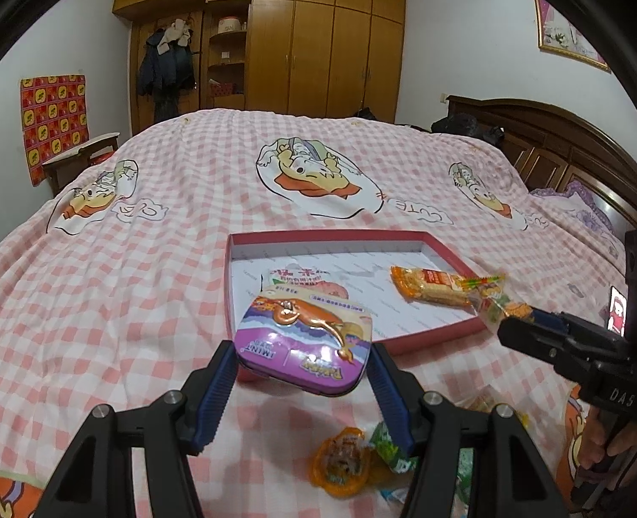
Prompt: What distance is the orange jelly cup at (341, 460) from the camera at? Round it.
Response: 12 cm

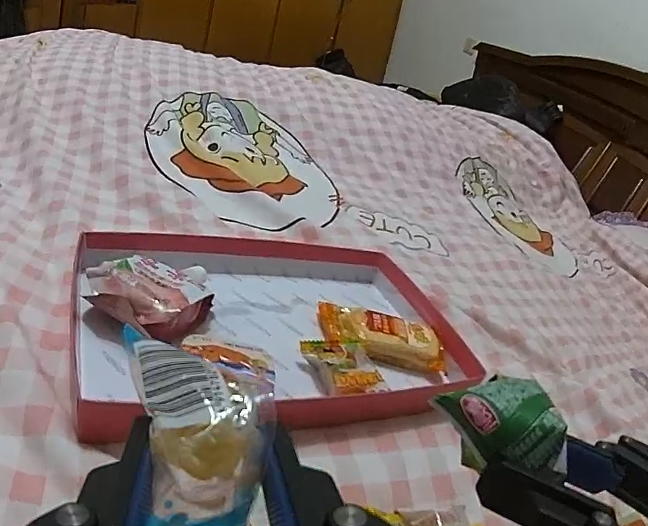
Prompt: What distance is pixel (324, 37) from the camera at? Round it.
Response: 261 cm

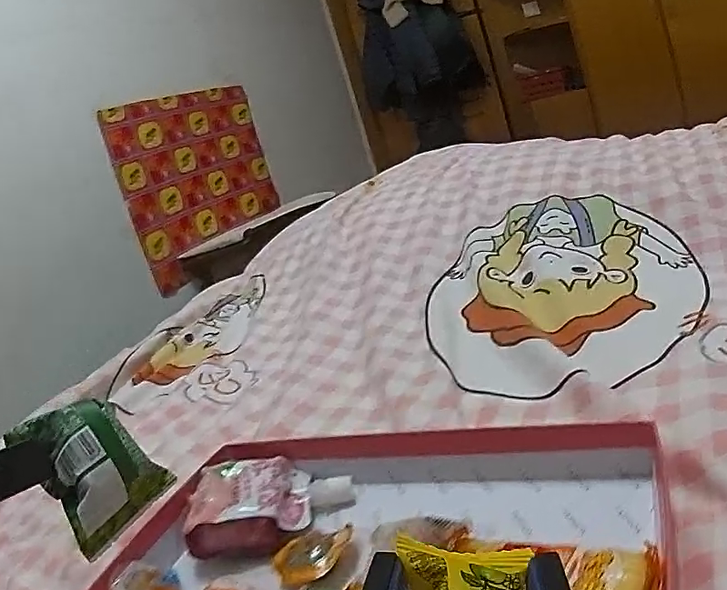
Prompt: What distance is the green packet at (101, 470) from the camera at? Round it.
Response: 20 cm

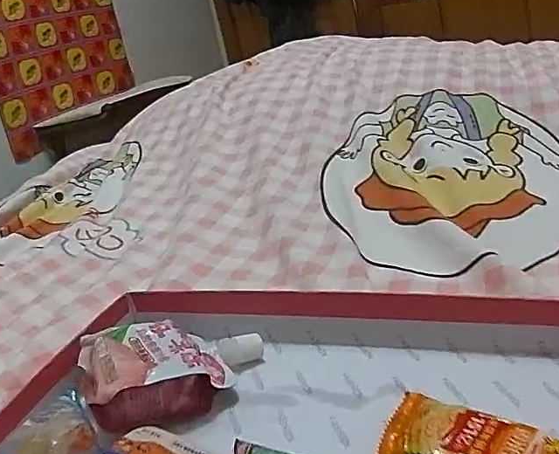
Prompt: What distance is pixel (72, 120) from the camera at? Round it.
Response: 196 cm

